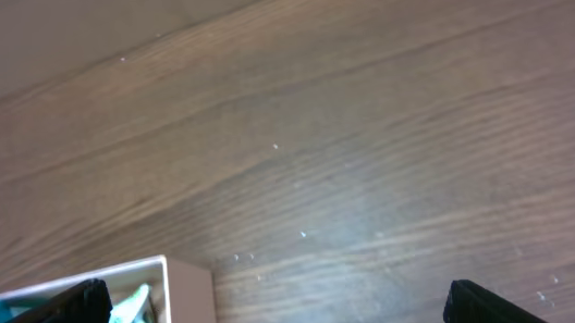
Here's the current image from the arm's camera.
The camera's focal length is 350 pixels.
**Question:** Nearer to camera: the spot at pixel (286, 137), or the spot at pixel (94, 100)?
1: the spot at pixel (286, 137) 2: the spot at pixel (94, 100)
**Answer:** 1

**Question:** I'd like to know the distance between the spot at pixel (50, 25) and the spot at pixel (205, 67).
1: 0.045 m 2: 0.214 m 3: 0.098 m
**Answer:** 2

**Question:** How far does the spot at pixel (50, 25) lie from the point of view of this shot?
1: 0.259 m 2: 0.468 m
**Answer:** 2

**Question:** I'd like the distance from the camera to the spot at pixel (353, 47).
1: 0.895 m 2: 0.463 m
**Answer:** 2

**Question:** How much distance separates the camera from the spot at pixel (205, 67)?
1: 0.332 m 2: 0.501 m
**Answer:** 2

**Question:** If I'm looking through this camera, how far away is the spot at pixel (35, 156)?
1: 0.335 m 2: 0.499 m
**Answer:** 2

